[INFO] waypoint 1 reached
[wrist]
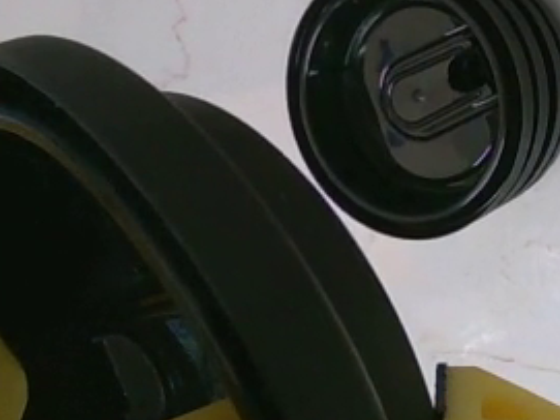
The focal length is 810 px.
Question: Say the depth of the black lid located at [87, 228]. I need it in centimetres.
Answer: 12 centimeters

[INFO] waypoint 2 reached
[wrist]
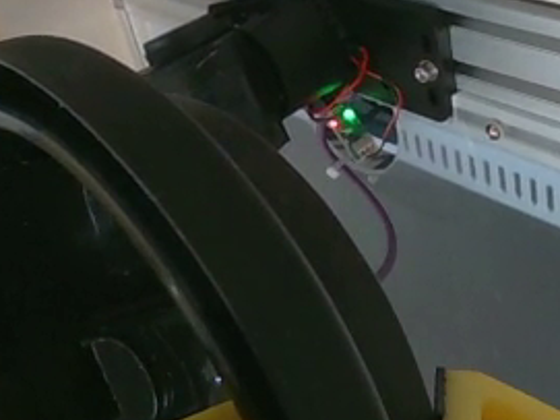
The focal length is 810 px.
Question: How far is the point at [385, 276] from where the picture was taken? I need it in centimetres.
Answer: 64 centimeters

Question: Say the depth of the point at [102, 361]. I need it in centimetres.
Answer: 13 centimeters

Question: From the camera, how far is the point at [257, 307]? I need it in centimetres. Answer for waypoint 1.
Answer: 6 centimeters

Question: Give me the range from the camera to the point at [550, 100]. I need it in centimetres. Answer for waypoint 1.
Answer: 25 centimeters

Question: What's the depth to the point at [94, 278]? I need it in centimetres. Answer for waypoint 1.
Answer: 12 centimeters

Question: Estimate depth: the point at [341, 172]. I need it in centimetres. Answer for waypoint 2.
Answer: 60 centimeters

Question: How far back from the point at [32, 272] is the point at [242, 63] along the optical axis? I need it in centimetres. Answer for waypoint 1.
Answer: 26 centimeters

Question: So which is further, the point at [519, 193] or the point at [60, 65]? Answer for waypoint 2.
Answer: the point at [519, 193]

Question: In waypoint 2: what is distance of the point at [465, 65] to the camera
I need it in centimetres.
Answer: 44 centimeters

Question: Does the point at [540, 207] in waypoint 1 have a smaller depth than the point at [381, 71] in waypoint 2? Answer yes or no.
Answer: yes

